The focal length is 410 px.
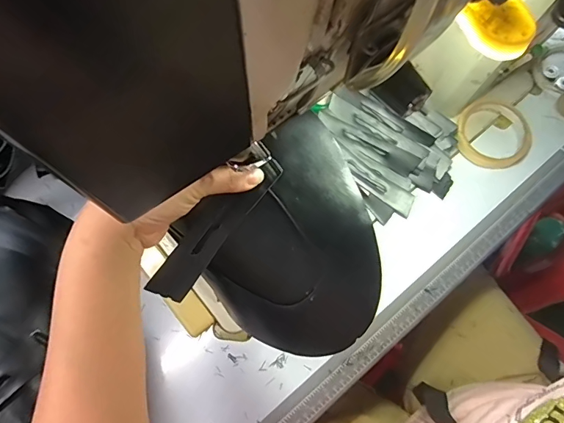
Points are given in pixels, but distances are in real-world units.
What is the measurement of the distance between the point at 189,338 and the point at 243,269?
6.75 inches

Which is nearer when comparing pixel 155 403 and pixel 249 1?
pixel 249 1

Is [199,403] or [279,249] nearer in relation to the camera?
[279,249]

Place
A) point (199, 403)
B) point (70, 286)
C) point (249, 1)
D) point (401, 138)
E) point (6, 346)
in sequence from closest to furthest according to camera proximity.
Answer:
1. point (249, 1)
2. point (70, 286)
3. point (6, 346)
4. point (199, 403)
5. point (401, 138)

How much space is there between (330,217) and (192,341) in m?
0.234

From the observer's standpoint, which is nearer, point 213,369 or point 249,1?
point 249,1

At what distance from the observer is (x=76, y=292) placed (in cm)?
24.5

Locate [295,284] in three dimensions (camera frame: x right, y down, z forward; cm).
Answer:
(1.1, 5.5, 31.4)

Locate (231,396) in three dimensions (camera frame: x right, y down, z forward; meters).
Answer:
(-0.051, 0.188, 0.426)

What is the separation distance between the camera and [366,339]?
0.439 m

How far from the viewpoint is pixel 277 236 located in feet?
1.022

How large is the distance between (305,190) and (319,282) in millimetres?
70

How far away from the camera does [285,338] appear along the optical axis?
13.22 inches

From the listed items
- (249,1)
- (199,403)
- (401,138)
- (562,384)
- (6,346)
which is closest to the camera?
(249,1)

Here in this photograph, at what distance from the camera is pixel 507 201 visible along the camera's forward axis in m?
0.483

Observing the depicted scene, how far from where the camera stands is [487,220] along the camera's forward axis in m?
0.476

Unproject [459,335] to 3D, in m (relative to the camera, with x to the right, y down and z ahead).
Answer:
(0.248, 0.173, 0.564)

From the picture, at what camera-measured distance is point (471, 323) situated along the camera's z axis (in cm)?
55.4

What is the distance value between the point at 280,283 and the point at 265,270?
1.5cm

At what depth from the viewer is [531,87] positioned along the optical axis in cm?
53.0

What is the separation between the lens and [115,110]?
0.397 ft

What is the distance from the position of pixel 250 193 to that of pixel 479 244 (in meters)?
0.310

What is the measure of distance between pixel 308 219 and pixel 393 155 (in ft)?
0.740
